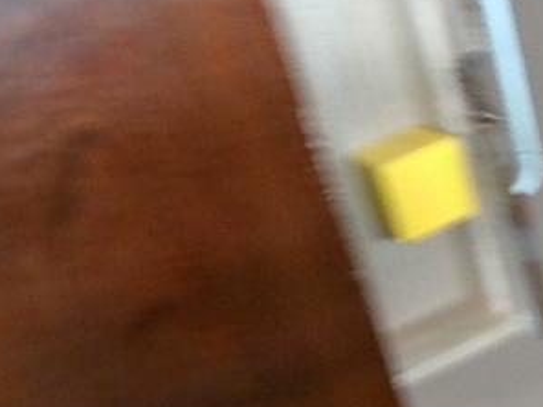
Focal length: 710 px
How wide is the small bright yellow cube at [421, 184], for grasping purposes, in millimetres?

Around 60 millimetres across.

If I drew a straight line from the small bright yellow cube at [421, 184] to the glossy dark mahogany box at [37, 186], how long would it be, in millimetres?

Best guess: 213 millimetres.

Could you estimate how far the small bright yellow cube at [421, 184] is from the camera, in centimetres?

It's 41.2 centimetres away.

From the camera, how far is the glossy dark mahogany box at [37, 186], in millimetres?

The glossy dark mahogany box at [37, 186] sits about 311 millimetres away.

